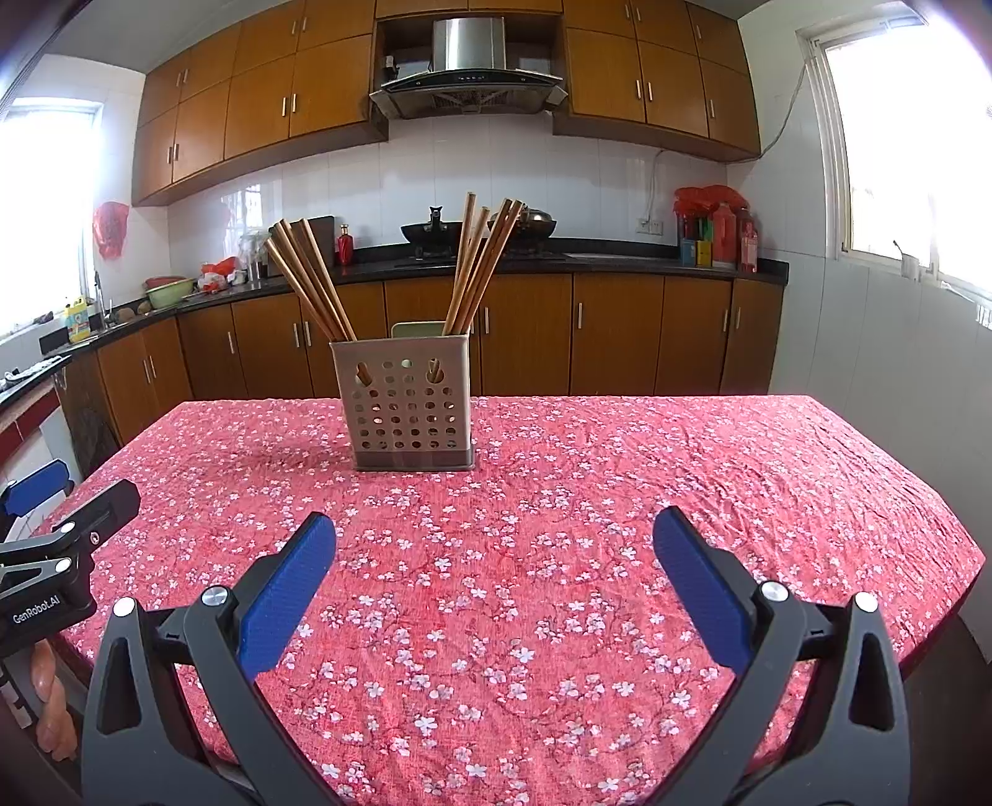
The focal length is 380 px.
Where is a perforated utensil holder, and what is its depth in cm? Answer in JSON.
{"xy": [408, 421], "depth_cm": 38.3}
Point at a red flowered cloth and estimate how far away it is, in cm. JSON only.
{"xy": [494, 639], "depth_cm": 21.8}
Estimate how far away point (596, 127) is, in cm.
154.4
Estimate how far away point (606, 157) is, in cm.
179.3
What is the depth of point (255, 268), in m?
1.814
